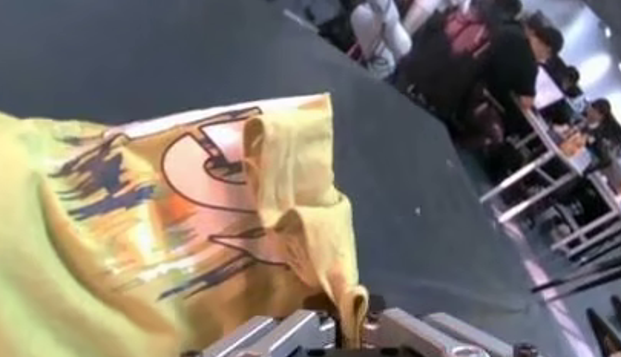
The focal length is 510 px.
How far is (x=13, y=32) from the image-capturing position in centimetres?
28.2

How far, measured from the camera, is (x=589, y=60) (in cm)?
521.9

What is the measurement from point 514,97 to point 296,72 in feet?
10.869

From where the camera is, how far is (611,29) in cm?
510.9

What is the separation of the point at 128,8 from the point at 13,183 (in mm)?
212

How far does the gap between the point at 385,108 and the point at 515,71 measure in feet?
9.825

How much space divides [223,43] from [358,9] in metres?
1.804

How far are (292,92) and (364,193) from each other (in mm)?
125

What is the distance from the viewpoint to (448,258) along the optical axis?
573mm

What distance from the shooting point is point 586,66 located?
17.143 feet

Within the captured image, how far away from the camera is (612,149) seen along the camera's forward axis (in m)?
4.152

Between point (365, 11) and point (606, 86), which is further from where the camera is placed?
point (606, 86)

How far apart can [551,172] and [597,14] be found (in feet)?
8.142

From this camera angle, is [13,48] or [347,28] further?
[347,28]

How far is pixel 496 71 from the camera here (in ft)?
10.847

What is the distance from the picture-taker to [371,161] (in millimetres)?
564

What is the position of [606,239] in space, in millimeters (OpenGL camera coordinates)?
(2535, -524, -4220)

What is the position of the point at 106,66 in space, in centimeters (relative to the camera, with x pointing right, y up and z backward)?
(-13.0, 7.1, -32.4)

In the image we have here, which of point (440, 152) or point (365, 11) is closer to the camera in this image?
point (440, 152)

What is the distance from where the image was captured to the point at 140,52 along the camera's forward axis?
360mm

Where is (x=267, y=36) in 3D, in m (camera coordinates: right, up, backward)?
(-0.046, 0.155, -0.551)

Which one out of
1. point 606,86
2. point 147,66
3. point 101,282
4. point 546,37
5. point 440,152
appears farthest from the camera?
point 606,86

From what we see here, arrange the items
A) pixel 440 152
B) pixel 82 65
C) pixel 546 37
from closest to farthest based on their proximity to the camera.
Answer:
pixel 82 65 < pixel 440 152 < pixel 546 37
